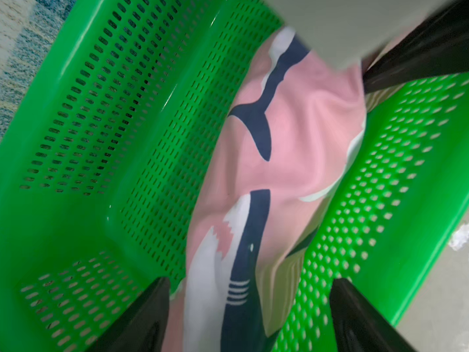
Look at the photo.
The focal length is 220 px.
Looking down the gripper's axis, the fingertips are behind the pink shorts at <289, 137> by 3.9 centimeters.
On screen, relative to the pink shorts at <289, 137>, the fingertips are lower.
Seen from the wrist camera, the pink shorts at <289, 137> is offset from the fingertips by 1.6 centimeters to the right.
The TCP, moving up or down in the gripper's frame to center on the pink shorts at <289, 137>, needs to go 5.1 centimeters up.
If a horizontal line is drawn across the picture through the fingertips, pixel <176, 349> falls below it.
